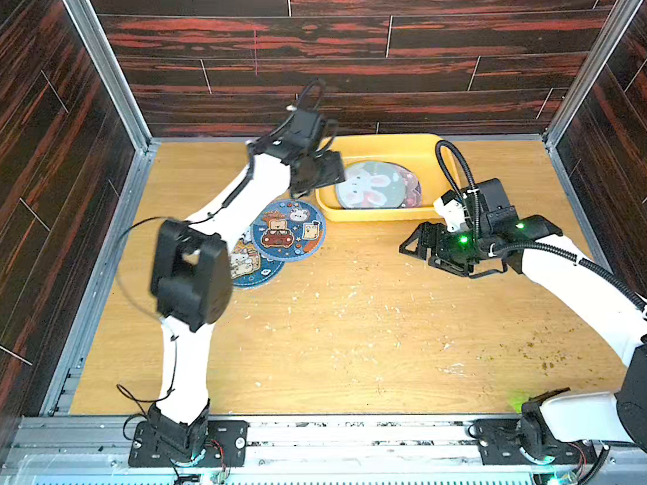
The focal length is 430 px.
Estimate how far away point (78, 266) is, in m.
0.95
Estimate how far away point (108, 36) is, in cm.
100.4
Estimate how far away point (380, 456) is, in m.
0.74
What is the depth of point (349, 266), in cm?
97.9
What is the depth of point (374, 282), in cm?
94.8
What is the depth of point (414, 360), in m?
0.85
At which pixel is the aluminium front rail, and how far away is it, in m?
(39, 455), 0.740 m
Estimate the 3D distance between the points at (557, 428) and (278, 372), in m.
0.48
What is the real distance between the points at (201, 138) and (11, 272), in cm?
61.0
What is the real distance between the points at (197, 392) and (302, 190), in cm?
39.4
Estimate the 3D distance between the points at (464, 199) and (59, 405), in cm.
84.6
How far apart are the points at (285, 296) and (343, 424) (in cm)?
27.1
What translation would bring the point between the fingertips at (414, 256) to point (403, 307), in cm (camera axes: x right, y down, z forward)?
-1.0, 12.1, 6.6
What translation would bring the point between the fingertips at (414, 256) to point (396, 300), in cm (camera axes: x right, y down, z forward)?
-2.3, 11.0, 8.7
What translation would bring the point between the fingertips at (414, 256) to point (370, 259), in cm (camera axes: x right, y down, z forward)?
-7.3, 3.1, 13.8
